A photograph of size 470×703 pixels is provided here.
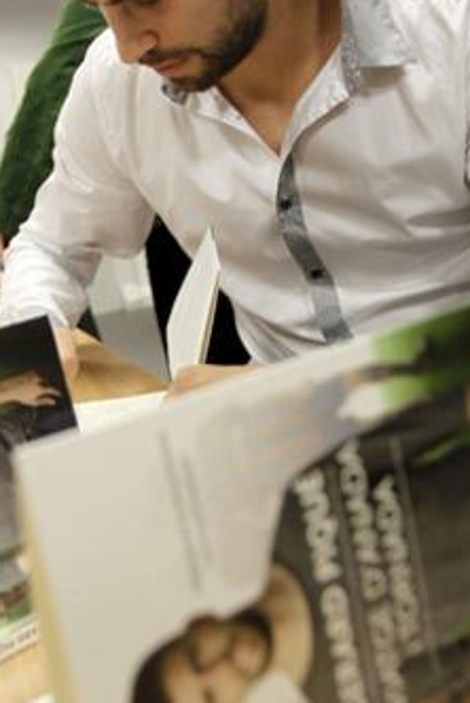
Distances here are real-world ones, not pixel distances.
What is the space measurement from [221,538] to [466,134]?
0.77 metres

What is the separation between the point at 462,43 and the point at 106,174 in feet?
1.78

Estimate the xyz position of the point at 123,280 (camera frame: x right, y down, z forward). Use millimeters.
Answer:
(-763, -487, 6242)

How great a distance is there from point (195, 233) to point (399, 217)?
0.90 ft

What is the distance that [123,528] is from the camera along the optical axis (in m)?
0.31

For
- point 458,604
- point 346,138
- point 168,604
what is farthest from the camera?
point 346,138

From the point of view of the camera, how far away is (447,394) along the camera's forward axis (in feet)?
1.25

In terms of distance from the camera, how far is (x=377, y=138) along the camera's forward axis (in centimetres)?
101

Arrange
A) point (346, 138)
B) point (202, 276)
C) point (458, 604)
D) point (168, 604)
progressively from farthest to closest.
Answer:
point (346, 138) > point (202, 276) > point (458, 604) > point (168, 604)

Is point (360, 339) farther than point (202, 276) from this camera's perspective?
No

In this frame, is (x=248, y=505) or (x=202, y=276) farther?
(x=202, y=276)

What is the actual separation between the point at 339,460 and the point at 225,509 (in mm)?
52

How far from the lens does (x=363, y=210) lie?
1053 mm

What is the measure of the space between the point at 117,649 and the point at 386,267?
2.71 feet

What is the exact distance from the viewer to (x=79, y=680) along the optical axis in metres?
0.30

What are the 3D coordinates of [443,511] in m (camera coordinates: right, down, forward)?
(0.08, 0.07, 0.39)

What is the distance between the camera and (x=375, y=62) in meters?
0.97

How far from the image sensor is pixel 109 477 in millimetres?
307

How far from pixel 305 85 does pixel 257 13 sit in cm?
10

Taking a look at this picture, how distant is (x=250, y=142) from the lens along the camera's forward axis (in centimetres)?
107

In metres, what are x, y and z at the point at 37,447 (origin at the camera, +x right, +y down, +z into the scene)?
(-0.06, 0.03, 0.29)

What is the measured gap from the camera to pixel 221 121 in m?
1.07

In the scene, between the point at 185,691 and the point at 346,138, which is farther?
the point at 346,138
